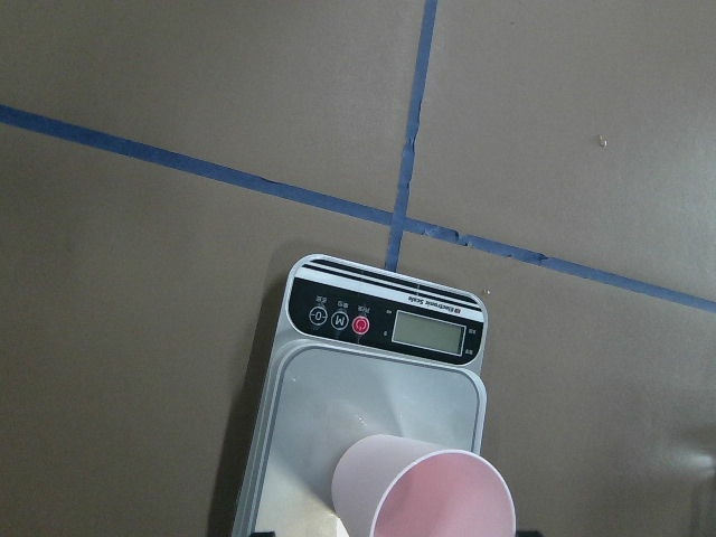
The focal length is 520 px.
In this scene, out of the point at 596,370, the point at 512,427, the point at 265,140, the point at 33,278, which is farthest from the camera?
the point at 596,370

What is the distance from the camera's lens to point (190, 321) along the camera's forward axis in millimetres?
313

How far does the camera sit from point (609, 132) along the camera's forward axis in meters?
0.453

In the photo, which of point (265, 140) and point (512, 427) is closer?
point (265, 140)

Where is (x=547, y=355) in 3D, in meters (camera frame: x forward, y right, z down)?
(0.410, 0.149, 0.066)

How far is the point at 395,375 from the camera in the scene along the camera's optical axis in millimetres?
327

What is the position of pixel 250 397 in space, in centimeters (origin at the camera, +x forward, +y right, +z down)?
(32.3, -6.7, 7.8)

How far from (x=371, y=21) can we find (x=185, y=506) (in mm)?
343

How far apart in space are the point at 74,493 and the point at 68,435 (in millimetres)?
32

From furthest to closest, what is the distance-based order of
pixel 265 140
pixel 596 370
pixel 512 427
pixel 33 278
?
pixel 596 370, pixel 512 427, pixel 265 140, pixel 33 278

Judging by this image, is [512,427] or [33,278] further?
[512,427]

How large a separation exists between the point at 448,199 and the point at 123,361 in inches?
9.59

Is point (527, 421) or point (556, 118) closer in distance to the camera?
point (527, 421)

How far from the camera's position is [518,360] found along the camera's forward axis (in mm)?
399

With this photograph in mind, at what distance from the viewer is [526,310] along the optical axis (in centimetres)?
40.6

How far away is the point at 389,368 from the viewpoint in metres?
0.327

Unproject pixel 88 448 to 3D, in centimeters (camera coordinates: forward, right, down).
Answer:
(28.9, -15.0, 9.8)

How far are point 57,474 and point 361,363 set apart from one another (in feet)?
0.587

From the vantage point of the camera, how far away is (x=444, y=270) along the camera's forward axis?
0.382 metres

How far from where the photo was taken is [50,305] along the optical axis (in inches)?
11.28

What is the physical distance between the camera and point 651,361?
45.2 cm

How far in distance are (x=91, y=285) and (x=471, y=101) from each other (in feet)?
0.971

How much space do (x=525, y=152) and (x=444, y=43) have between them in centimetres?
10.6
